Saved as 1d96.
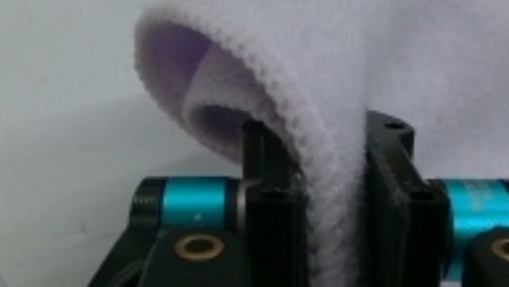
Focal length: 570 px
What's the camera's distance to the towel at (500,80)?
17.3 centimetres.

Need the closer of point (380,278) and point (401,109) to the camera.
Point (380,278).

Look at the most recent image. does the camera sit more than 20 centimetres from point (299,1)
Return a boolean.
False

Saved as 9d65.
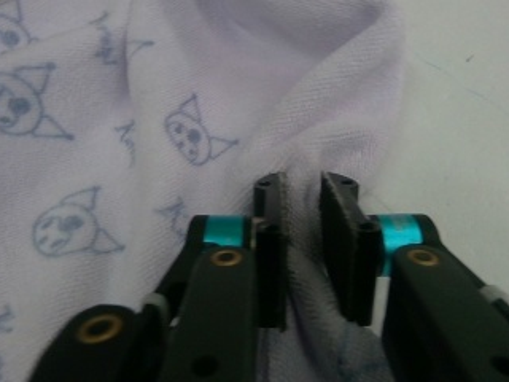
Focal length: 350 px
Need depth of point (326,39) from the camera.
13.5 centimetres.

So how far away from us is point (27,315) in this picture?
10.0 centimetres.

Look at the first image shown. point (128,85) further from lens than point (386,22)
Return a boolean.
True

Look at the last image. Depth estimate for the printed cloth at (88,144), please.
14.1 centimetres.

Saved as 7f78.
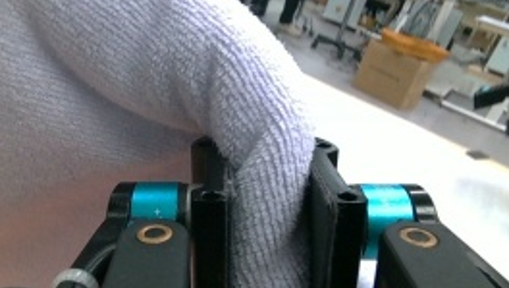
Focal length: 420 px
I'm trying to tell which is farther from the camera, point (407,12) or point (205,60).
Point (407,12).

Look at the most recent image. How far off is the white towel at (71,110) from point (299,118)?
5.6 centimetres.

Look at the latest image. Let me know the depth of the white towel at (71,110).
10.1 centimetres.

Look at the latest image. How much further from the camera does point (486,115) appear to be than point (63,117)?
354.4 centimetres.

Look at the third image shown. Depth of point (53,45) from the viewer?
11.2 centimetres.

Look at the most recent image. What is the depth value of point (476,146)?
289.7 centimetres.

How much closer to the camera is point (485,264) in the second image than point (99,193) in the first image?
5.4 centimetres.

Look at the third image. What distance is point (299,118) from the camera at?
9.0 centimetres.

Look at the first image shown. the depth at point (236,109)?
10.9 centimetres.

